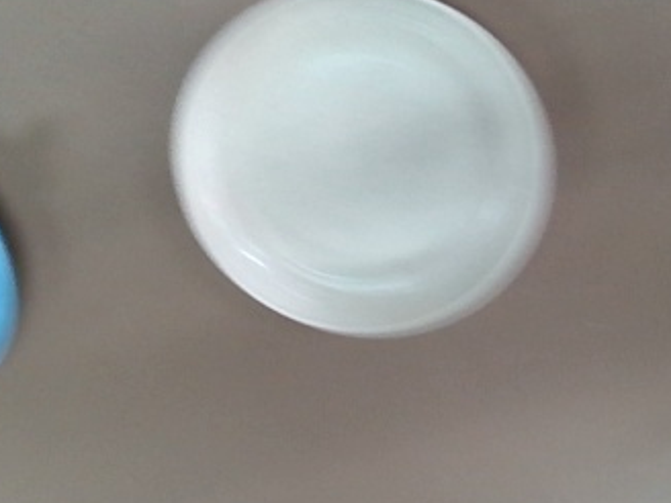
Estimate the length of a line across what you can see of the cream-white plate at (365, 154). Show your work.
True span ≈ 19.9 cm
Edge pixels: (284, 314), (439, 3)
Span in pixels = √((439 - 284)² + (314 - 3)²) = 347 px
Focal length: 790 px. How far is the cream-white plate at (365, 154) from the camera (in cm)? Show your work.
Depth = focal length × true span / span in pixels = 790 × 19.9 / 347 = 45.3 cm
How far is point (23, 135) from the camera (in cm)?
45.0
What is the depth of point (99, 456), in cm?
55.8
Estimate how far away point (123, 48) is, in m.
0.425
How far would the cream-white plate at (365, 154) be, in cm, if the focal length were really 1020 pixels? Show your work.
Depth = focal length × true span / span in pixels = 1020 × 19.9 / 347 = 58.5 cm
